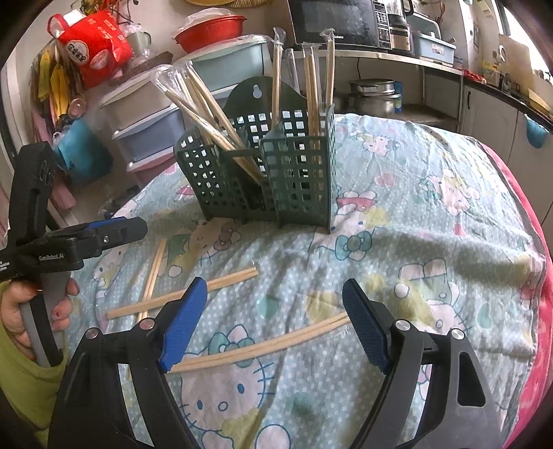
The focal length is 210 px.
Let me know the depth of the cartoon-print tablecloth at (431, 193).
about 23.3 cm
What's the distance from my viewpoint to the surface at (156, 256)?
about 24.6 cm
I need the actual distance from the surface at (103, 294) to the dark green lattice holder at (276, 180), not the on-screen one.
about 27.3 cm
